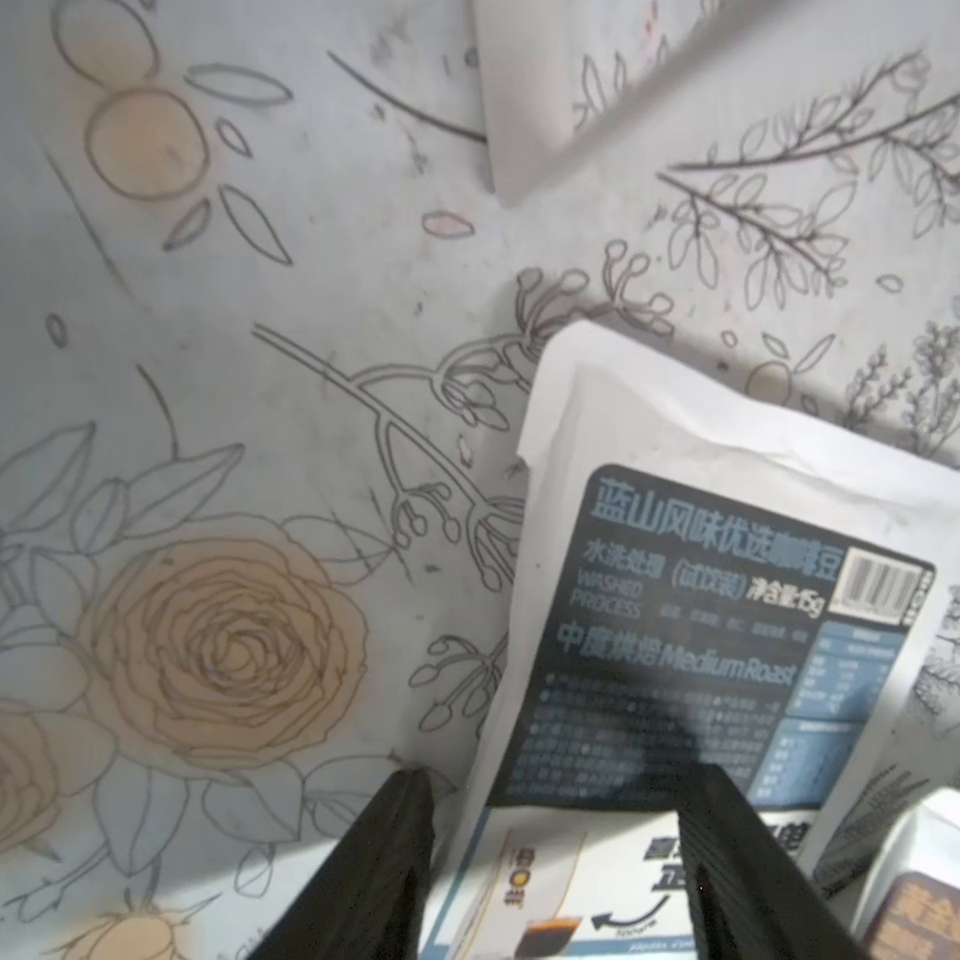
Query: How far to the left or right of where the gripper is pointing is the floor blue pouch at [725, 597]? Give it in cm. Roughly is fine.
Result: 3 cm right
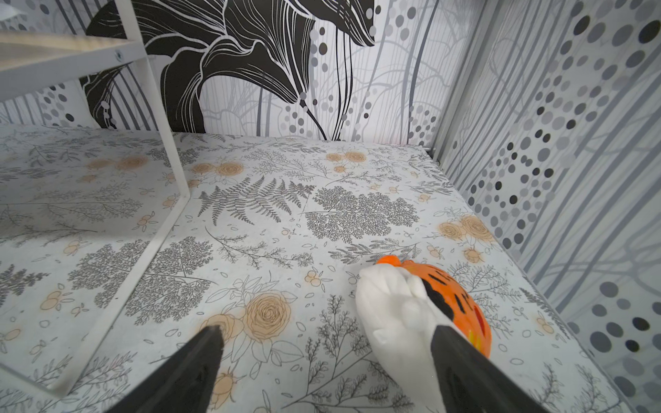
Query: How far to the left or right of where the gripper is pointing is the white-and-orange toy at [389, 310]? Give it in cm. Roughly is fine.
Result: 4 cm right
